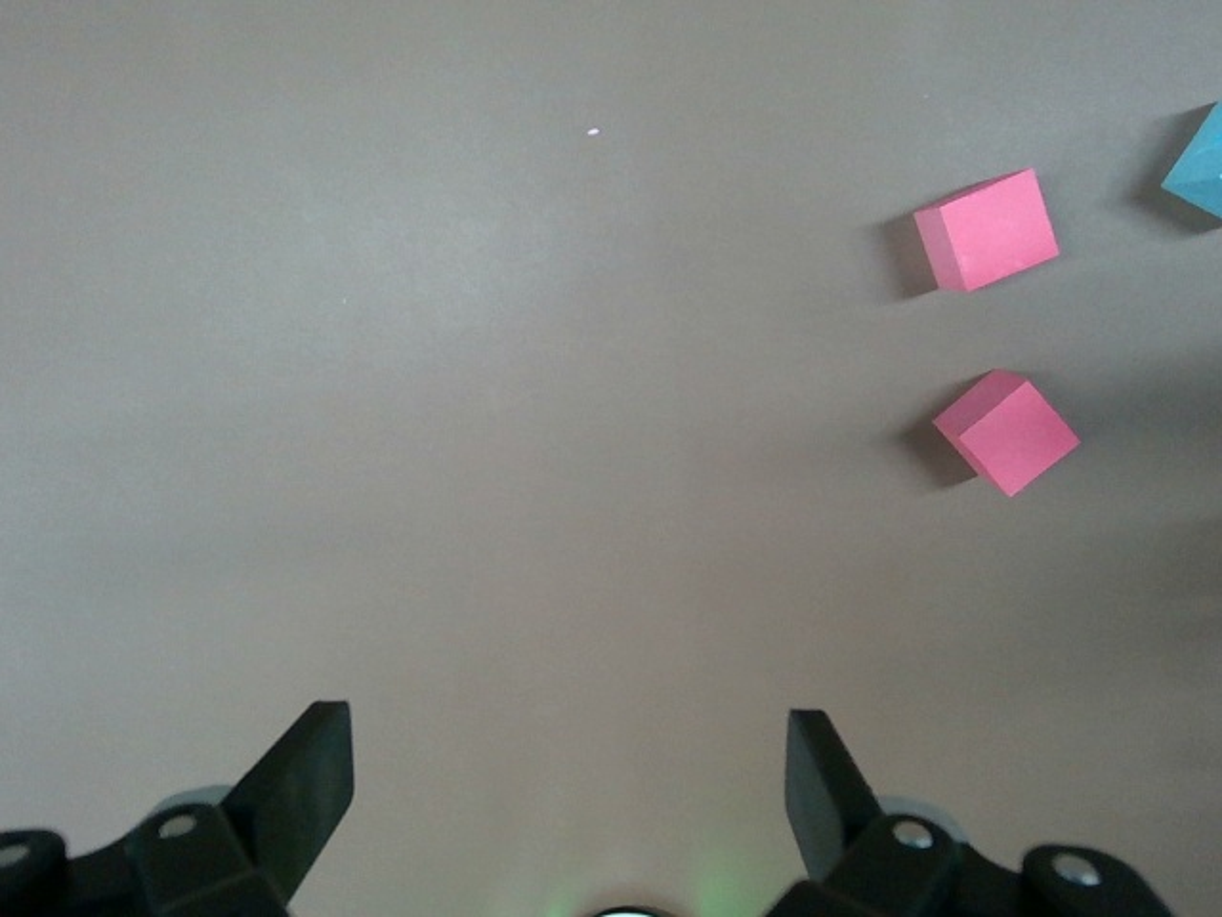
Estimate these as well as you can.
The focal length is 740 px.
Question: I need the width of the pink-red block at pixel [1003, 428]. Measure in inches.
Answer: About 2.5in

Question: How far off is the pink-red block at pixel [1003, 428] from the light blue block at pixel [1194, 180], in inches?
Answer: About 7.8in

